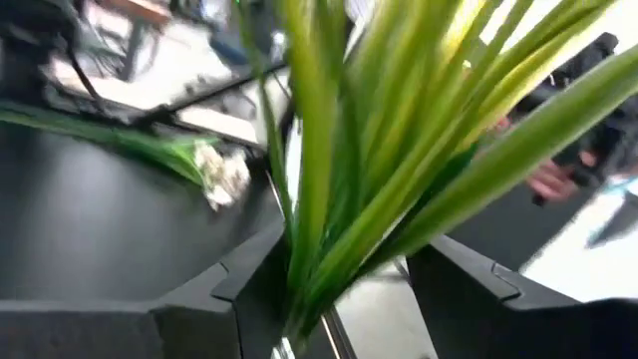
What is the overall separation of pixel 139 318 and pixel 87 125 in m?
0.493

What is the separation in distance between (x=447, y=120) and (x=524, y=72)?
1.9cm

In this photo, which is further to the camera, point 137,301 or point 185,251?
point 185,251

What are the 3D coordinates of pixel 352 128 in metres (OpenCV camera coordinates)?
(0.007, -0.013, 0.077)

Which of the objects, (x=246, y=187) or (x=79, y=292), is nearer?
(x=79, y=292)

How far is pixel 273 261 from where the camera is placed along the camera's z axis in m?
0.082

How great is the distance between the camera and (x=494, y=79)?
7.0 cm

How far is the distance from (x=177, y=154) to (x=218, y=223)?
11.7 cm

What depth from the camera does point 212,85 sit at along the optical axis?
1.570 ft

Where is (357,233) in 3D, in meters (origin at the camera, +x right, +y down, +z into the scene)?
(0.009, 0.012, 0.078)

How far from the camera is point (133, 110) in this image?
47.9 centimetres

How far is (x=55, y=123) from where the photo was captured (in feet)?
1.320

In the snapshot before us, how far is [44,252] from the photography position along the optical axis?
27.0 cm

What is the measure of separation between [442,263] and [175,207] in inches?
14.71

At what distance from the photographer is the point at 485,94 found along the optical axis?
0.231ft

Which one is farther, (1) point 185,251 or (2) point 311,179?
(1) point 185,251

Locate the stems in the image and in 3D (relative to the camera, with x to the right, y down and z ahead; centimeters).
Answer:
(329,189), at (0.2, 0.2, 7.9)

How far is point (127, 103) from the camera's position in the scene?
50.5 centimetres
